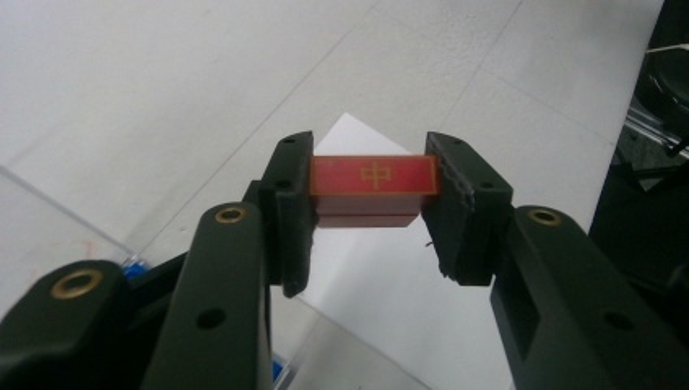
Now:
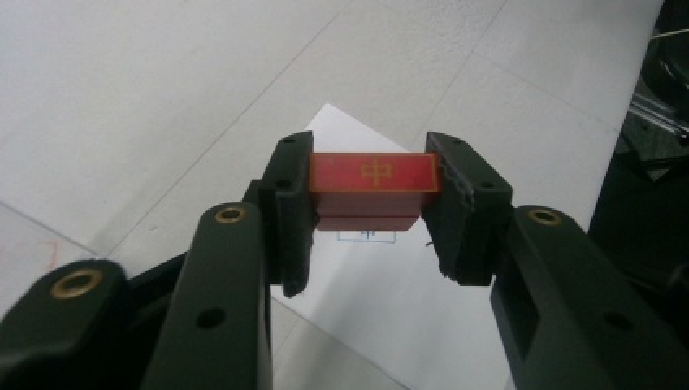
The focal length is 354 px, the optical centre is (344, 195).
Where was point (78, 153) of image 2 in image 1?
[108, 157]
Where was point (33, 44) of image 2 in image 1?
[63, 51]
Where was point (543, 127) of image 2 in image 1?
[546, 139]
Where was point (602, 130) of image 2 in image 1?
[600, 143]
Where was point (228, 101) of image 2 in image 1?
[250, 109]
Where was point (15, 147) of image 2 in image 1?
[48, 149]
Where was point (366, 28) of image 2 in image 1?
[380, 42]
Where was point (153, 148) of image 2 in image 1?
[180, 153]
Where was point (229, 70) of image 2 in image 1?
[251, 80]
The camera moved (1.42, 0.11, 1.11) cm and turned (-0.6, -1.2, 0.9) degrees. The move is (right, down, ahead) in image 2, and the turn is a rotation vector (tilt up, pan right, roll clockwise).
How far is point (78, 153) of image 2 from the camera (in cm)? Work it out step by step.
Match in image 1: (108, 157)
Lens distortion: small
Without the rotation = (108, 157) rotated by (0.6, 1.2, -0.9) degrees = (118, 157)
Disparity in x = 118 - 78 = 40 px
Pixels from centre = 118 - 344 = -226 px
Depth = (focal length * move right - pixels from centre * move ahead) / disparity = (354 * 1.42 - (-226) * 1.11) / 40 = (502.68 - (-250.86)) / 40 = 753.54 / 40 = 18.8 cm
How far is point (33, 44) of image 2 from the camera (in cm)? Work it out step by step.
Match in image 1: (63, 51)
Lens distortion: small
Without the rotation = (63, 51) rotated by (0.6, 1.2, -0.9) degrees = (72, 53)
Disparity in x = 72 - 33 = 39 px
Pixels from centre = 72 - 344 = -272 px
Depth = (focal length * move right - pixels from centre * move ahead) / disparity = (354 * 1.42 - (-272) * 1.11) / 39 = (502.68 - (-301.92)) / 39 = 804.6 / 39 = 20.6 cm
